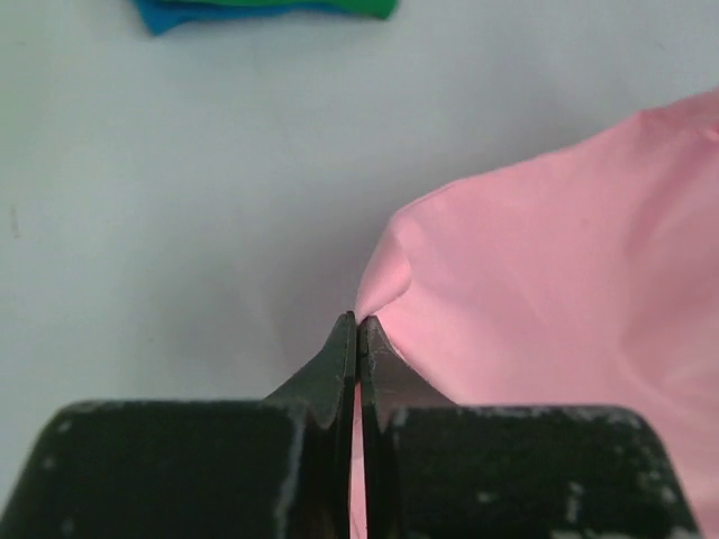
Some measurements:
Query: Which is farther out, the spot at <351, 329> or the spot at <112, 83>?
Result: spot at <112, 83>
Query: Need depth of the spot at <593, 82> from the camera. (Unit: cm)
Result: 48.9
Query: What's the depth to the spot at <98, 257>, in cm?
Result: 30.7
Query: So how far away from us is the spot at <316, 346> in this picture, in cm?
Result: 33.2
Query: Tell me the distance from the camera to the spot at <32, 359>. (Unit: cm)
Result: 28.1
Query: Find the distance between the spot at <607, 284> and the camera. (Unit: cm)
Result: 31.8
